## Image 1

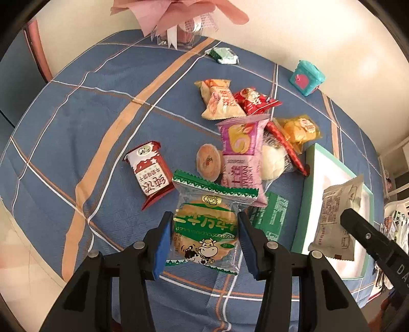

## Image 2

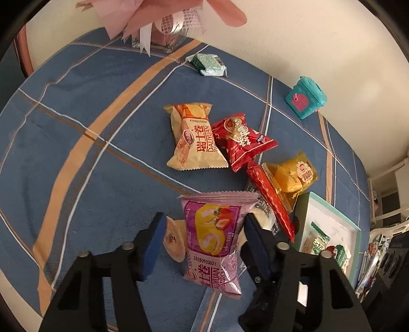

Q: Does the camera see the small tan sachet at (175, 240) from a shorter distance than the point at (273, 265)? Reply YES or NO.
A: NO
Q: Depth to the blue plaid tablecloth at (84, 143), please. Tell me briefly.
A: 15.9 cm, roughly.
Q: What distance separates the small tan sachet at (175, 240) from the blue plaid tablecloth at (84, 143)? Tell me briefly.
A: Roughly 16.8 cm in a straight line.
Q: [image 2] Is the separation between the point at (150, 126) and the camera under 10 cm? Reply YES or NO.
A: NO
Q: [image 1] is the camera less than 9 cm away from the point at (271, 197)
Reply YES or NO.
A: NO
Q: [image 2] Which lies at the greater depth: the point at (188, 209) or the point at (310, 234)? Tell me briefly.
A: That's the point at (310, 234).
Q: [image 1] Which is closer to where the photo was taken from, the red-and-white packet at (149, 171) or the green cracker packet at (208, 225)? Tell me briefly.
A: Should be the green cracker packet.
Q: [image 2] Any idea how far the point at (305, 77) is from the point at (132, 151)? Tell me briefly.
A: ~39.0 cm
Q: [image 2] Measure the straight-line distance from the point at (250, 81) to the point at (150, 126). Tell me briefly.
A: My estimate is 25.1 cm.
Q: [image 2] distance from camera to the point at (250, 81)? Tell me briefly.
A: Approximately 29.7 cm.
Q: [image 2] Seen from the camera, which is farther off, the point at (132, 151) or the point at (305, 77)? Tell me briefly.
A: The point at (305, 77) sits farther back.
